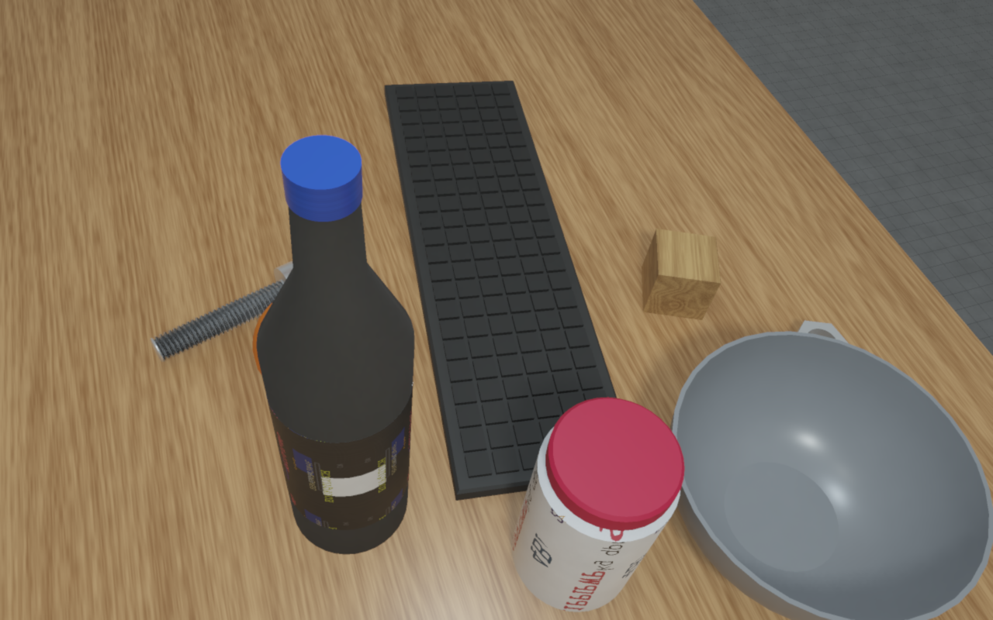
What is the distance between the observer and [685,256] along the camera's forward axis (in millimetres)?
644

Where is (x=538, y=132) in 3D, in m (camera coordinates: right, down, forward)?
(0.041, -0.174, 0.793)

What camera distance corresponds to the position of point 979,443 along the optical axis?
62.4 cm

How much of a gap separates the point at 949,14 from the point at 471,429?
2439 mm

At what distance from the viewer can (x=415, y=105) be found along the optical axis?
77.1 cm

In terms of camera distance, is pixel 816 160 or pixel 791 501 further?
pixel 816 160

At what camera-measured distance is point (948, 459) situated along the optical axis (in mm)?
533

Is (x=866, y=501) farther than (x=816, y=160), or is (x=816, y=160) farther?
(x=816, y=160)

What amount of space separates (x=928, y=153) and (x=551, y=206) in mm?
1622

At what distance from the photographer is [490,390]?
58.7 cm

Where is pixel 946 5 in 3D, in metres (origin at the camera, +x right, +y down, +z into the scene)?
(1.330, -0.903, 2.401)

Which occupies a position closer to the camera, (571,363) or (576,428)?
(576,428)

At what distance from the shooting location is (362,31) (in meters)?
0.863

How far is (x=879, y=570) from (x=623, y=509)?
0.776ft

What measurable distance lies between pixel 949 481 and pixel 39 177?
0.737 metres

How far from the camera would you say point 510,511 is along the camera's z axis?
54.9 centimetres

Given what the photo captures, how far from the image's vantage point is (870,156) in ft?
6.327
